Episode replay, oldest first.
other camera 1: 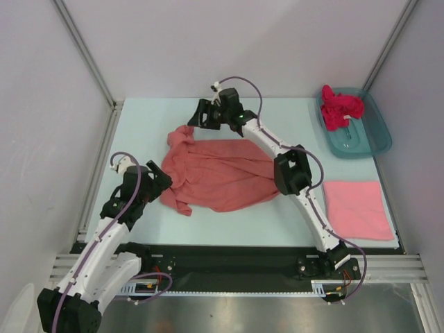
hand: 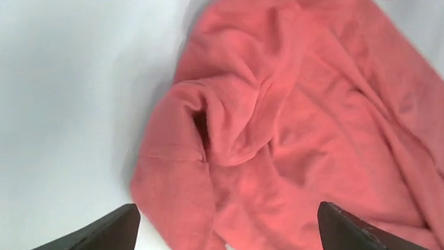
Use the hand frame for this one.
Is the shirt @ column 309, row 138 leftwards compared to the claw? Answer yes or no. No.
